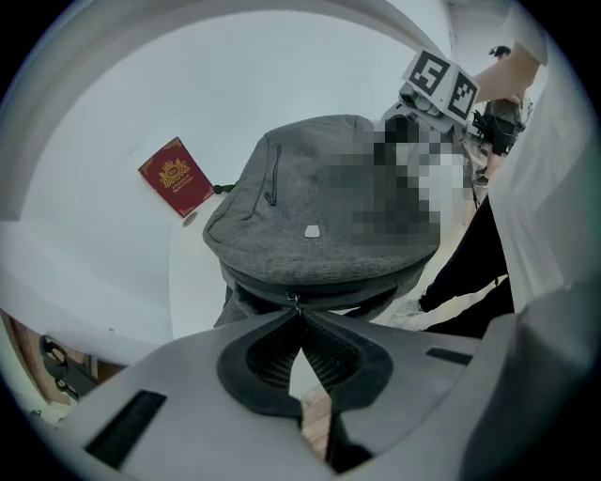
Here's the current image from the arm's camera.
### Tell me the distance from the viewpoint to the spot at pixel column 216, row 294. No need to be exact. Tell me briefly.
Depth: 9 inches.

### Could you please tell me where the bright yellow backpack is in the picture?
The backpack in the middle of the picture is actually dark grey, not bright yellow.

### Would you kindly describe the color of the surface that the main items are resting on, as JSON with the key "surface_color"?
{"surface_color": "white"}

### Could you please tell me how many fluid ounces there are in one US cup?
There are 8 US fluid ounces in one US cup.

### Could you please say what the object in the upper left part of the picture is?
It is a dark red booklet with a gold crest that looks like a passport.

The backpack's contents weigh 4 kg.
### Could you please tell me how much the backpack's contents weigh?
4 kg

